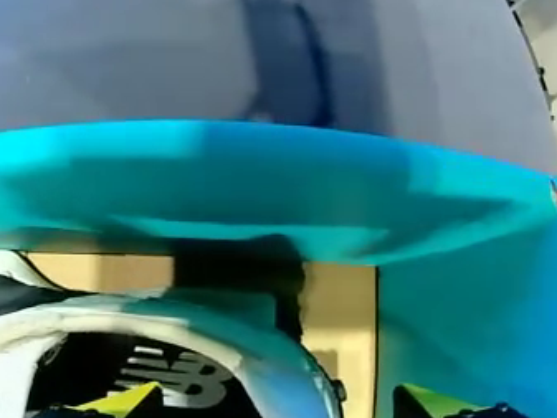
From the camera, the point at <283, 103> is more distant than the point at <346, 243> by 8.4 cm.
The distance separating the point at <346, 243> and the point at <524, 174> is roughly 8.1 cm.
The camera sees the point at <453, 217> at a depth of 9.5 cm.
From the point at <91, 321> to the point at <286, 405> it is 6.1 cm.
